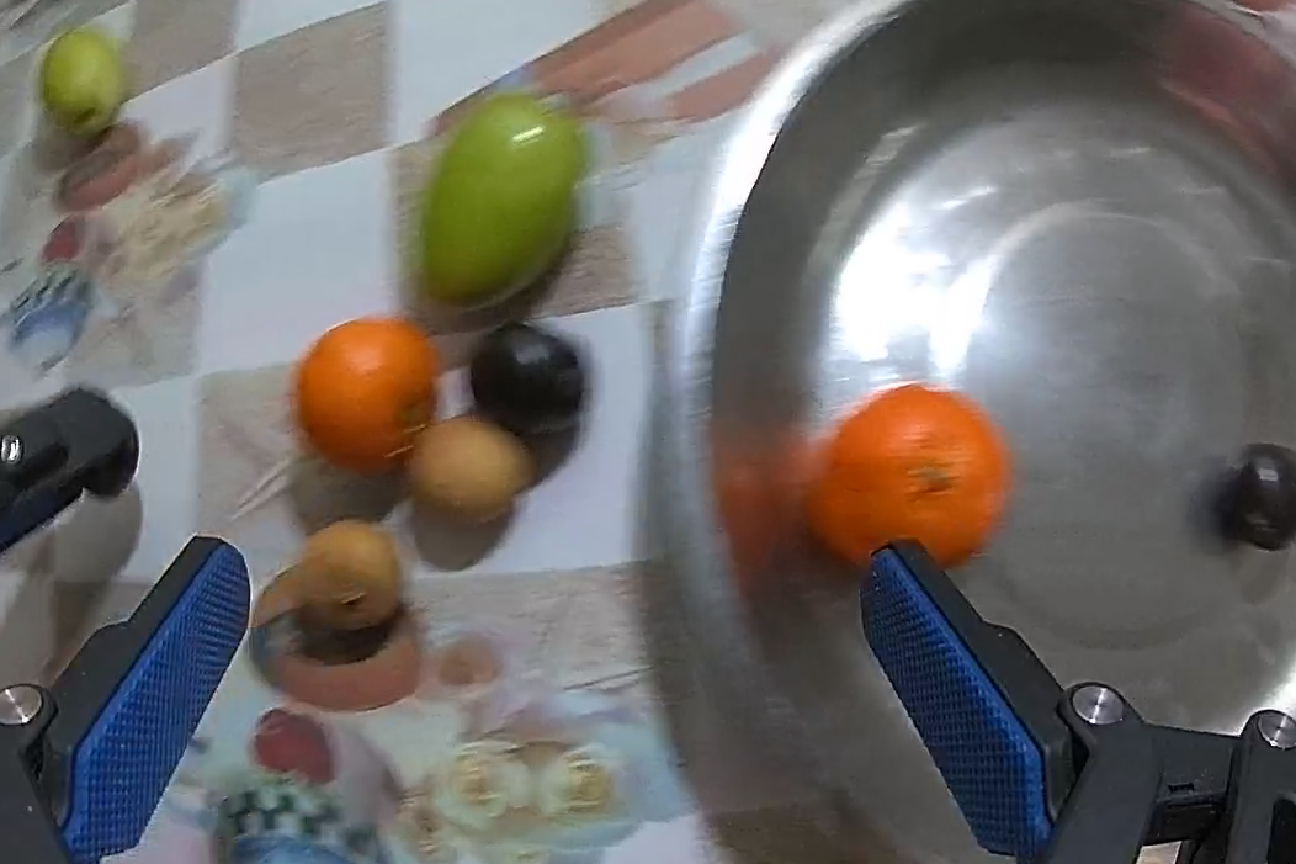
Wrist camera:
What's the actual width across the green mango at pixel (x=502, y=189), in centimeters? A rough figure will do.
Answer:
~4 cm
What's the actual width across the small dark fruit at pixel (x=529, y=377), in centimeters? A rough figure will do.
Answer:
~3 cm
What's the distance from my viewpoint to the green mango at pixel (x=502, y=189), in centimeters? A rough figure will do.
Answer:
~17 cm
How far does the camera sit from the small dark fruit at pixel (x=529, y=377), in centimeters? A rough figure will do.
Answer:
~16 cm
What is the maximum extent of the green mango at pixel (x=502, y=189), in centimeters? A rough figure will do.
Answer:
~5 cm
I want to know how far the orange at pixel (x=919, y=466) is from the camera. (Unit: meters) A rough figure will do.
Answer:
~0.13 m
